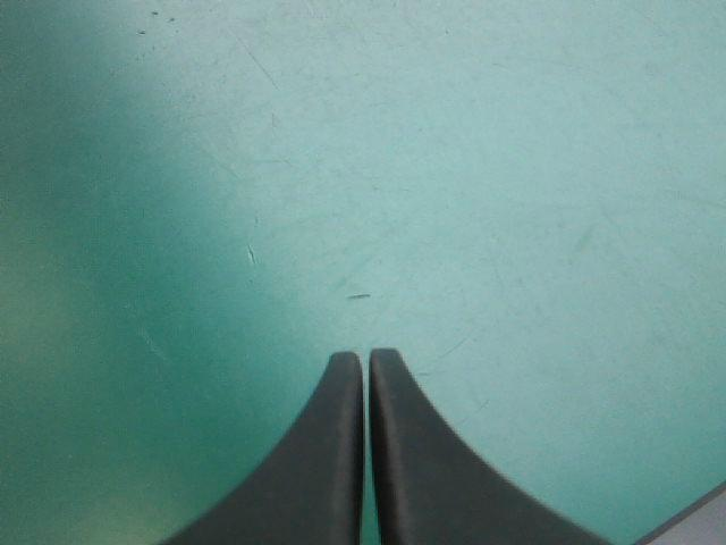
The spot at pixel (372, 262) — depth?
approx. 238 mm
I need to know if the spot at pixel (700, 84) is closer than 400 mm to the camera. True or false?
true
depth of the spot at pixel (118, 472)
approx. 205 mm
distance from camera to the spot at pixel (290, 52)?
approx. 281 mm
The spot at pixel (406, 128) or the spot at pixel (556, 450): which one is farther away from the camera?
the spot at pixel (406, 128)
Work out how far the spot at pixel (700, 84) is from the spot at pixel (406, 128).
approx. 146 mm
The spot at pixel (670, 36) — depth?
approx. 287 mm
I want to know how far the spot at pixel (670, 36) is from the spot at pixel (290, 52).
approx. 192 mm
